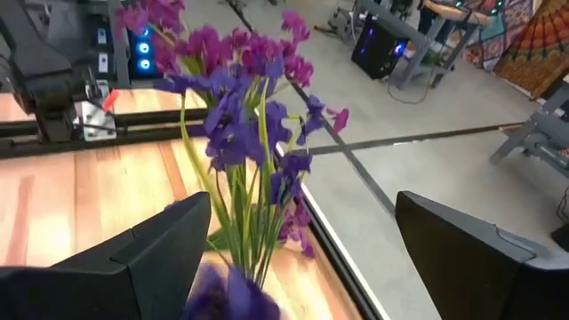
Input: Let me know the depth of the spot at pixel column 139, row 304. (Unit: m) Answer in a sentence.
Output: In camera coordinates, the spot at pixel column 139, row 304 has a depth of 0.06 m.
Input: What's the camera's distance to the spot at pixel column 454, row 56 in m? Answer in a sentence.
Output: Looking through the camera, the spot at pixel column 454, row 56 is about 3.24 m away.
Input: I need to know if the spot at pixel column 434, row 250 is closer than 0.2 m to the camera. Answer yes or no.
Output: Yes.
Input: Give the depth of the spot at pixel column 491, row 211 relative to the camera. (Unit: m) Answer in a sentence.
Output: The camera's distance to the spot at pixel column 491, row 211 comes out to 2.07 m.
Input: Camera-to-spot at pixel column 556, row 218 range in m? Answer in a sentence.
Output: From where the picture was taken, the spot at pixel column 556, row 218 is about 2.19 m away.
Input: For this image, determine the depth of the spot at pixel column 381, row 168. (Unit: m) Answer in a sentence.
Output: The spot at pixel column 381, row 168 has a depth from the camera of 2.12 m.
